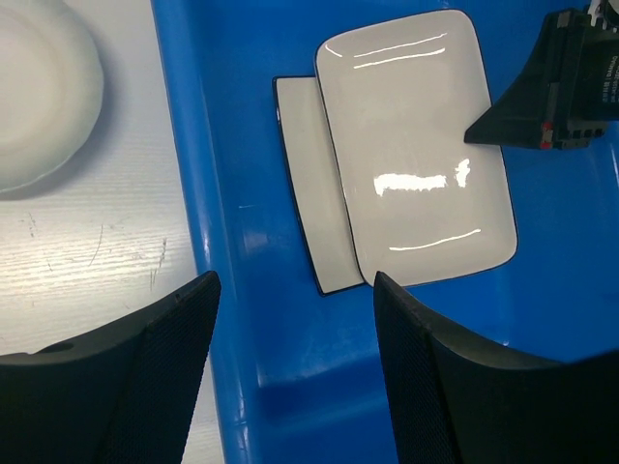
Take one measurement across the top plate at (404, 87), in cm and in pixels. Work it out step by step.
Real size ≈ 25.4 cm
Edge pixels: (390, 22), (445, 279)
Apparent size = √((445 − 390)² + (279 − 22)²) = 263 px
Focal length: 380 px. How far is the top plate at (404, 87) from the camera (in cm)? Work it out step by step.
Distance = focal length × real size / apparent size = 380 × 25.4 / 263 = 36.7 cm
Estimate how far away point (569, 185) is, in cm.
35.9
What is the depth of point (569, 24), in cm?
27.6
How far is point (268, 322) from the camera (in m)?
0.365
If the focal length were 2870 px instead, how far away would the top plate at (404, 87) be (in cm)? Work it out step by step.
Distance = focal length × real size / apparent size = 2870 × 25.4 / 263 = 277.2 cm
